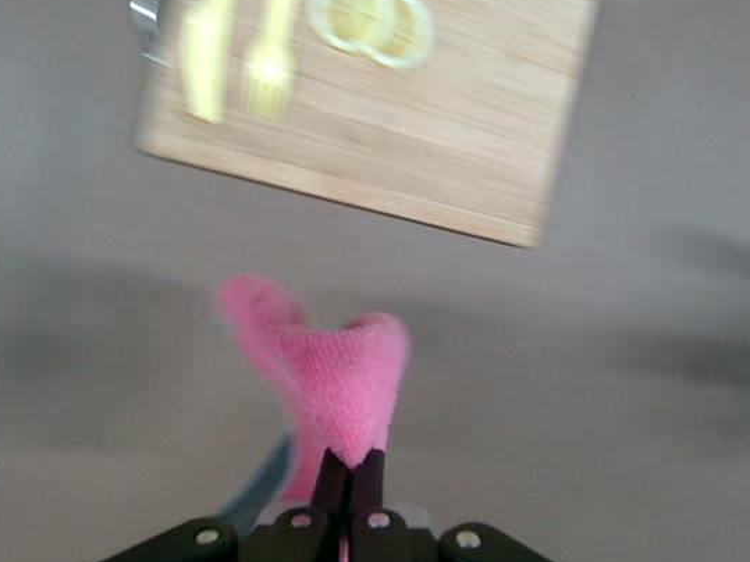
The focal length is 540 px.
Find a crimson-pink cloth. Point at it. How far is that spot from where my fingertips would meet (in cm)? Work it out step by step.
Where the fingertips would meet: at (353, 500), depth ≈ 16.4 cm
Crimson-pink cloth: at (337, 377), depth ≈ 15.4 cm
Ahead = object depth - fingertip depth = 15.4 - 16.4 = -1.0 cm
Right of the fingertips ≈ -0.4 cm
Down from the fingertips ≈ -3.9 cm
Straight-line distance = √(ahead² + right² + down²) = √((-1.0)² + (-0.4)² + (-3.9)²) = 4.0 cm
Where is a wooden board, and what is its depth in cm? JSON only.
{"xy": [448, 143], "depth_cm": 45.3}
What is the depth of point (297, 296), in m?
0.448
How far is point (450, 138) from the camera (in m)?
0.453
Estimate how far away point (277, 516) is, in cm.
12.1
